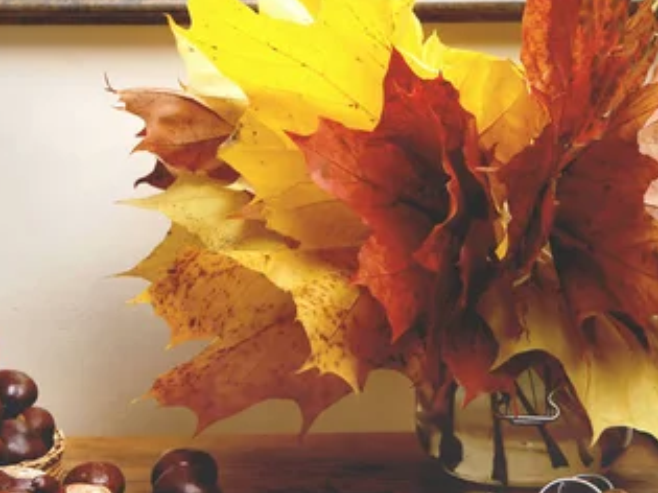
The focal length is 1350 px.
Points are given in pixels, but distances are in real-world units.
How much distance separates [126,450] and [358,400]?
0.24m

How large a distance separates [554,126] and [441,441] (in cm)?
32

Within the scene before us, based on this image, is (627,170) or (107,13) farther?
(107,13)

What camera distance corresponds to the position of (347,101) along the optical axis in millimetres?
903

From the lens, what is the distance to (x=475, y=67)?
2.93ft

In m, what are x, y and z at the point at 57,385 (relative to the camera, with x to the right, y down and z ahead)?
(-0.26, 0.13, 1.28)

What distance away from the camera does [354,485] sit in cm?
108

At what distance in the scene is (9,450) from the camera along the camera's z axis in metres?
1.00

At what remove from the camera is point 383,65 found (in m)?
0.89

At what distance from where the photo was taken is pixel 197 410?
3.10 ft

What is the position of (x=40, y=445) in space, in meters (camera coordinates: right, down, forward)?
(-0.22, 0.15, 1.02)

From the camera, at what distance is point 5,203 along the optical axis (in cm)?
126

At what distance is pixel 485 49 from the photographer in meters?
1.25

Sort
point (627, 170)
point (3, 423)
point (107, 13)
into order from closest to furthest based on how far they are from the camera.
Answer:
point (627, 170)
point (3, 423)
point (107, 13)

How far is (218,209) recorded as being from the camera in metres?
0.97

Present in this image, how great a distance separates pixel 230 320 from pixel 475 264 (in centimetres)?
18

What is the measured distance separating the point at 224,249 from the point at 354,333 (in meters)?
0.12

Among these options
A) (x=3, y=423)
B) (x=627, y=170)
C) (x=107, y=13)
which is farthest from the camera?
(x=107, y=13)

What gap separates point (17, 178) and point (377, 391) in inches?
15.6

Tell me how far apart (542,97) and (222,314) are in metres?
0.27

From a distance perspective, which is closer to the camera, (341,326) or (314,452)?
(341,326)

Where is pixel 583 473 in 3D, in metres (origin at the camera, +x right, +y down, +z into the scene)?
(0.19, 0.17, 1.04)

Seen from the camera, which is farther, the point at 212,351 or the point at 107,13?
the point at 107,13
